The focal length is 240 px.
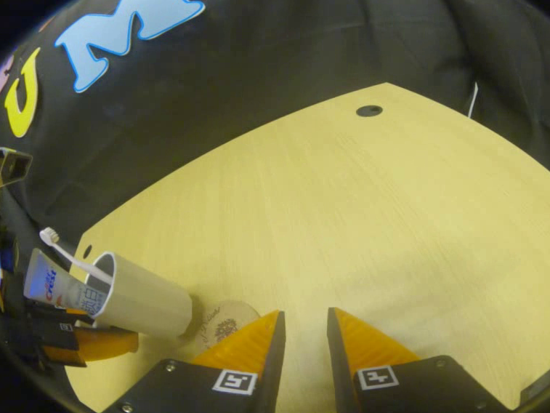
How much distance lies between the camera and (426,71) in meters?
0.410

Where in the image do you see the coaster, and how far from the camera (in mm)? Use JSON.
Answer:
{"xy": [227, 321], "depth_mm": 218}

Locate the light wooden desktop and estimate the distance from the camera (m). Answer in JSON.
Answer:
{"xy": [417, 222], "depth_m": 0.208}

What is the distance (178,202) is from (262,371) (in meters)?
0.445

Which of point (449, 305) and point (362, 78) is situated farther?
point (362, 78)

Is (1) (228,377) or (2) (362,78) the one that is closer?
(1) (228,377)

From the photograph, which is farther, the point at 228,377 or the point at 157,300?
the point at 157,300

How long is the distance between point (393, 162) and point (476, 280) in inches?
8.08

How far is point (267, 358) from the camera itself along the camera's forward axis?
8.6cm

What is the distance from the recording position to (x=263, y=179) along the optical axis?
15.20 inches

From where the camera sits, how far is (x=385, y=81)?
0.479 metres

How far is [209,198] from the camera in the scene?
41.9cm

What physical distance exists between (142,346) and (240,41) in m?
0.641

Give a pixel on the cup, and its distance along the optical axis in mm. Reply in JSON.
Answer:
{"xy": [144, 302], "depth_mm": 164}

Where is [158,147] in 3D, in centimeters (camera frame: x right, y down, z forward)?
(-30.4, -17.3, 53.5)

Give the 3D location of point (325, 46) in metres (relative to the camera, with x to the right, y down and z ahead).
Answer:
(0.101, -0.419, 0.406)

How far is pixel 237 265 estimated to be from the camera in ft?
0.902

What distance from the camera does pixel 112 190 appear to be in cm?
59.1

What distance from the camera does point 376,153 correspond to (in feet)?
1.019

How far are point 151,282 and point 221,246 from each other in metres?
0.136
